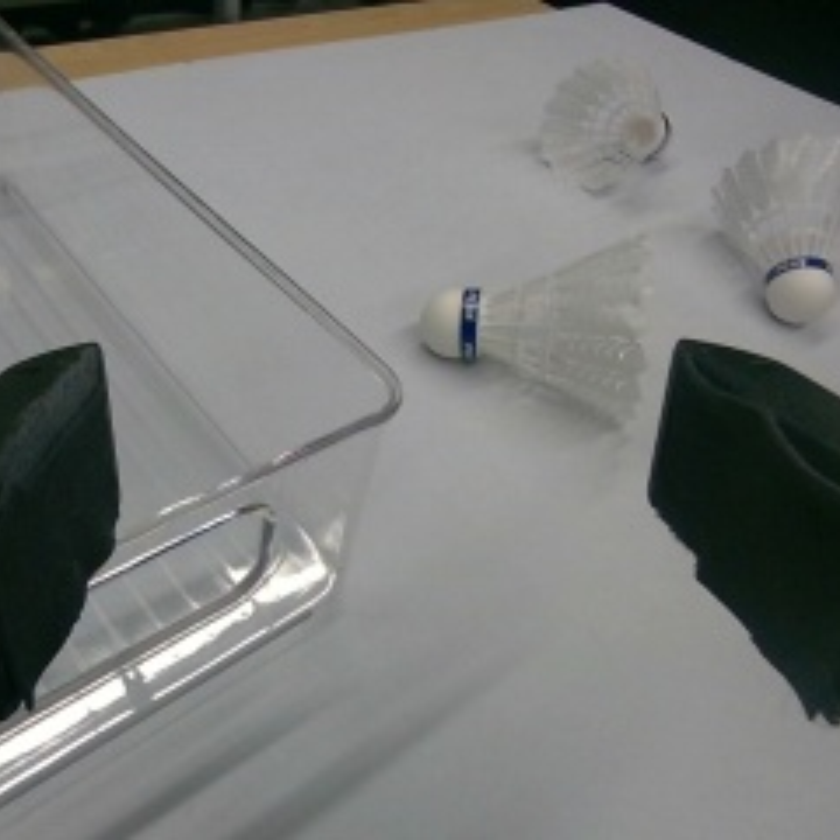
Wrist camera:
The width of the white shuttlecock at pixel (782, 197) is 5.5 centimeters.
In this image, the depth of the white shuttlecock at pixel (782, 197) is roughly 34.2 centimeters.
